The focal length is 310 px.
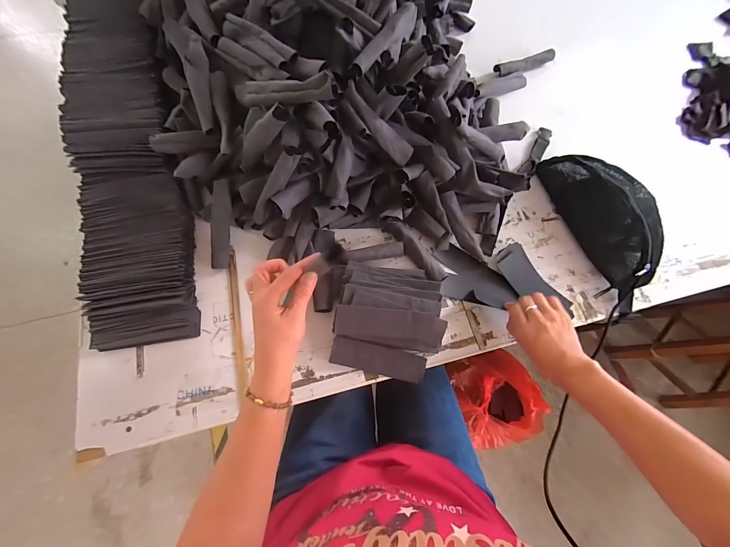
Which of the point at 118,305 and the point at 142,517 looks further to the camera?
the point at 142,517

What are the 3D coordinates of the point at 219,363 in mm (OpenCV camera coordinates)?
(-233, 144, 490)

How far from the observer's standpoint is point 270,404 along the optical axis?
337 millimetres

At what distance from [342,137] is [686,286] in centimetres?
66.8

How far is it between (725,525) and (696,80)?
3.018 feet

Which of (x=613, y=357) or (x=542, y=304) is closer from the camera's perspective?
(x=542, y=304)

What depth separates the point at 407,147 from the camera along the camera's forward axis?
49.2cm

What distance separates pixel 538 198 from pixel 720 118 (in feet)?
1.568

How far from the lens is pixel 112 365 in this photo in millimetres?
478

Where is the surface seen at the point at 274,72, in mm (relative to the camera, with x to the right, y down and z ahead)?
(-134, -298, 456)

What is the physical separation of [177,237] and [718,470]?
2.409ft

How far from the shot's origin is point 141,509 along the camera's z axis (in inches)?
42.00

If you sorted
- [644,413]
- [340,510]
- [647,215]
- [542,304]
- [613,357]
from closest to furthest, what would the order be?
[340,510] < [644,413] < [542,304] < [647,215] < [613,357]

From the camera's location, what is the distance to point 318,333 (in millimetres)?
508

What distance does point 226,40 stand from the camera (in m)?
0.487

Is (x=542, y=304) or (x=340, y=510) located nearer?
(x=340, y=510)

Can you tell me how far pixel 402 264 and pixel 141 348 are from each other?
0.451 meters

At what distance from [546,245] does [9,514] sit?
6.829 ft

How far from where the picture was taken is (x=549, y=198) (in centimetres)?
61.2

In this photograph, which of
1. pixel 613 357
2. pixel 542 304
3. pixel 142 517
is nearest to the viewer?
pixel 542 304

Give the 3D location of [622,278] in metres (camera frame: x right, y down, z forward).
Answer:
(0.446, 0.008, 0.532)

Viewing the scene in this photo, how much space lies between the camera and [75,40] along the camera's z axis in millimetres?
586

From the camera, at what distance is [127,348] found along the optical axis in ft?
1.598
